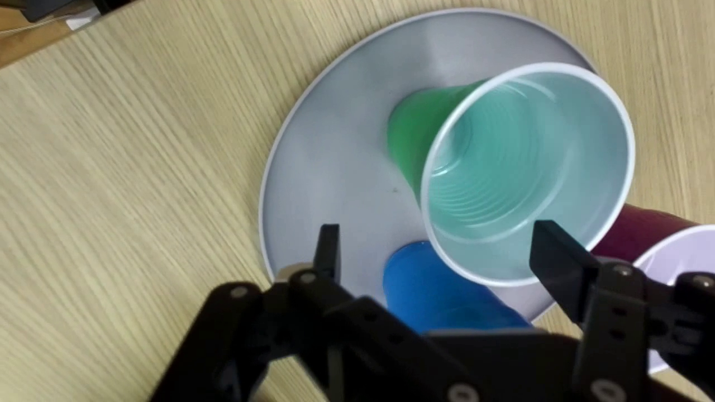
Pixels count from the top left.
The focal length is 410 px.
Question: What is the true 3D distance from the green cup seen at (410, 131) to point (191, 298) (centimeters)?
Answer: Approximately 19.5 cm.

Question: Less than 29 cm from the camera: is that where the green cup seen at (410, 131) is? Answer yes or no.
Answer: Yes

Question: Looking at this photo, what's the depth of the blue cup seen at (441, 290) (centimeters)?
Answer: I'd say 24.1 cm.

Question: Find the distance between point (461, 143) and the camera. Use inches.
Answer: 10.6 in or so.

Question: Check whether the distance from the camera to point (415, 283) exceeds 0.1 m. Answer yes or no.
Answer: Yes

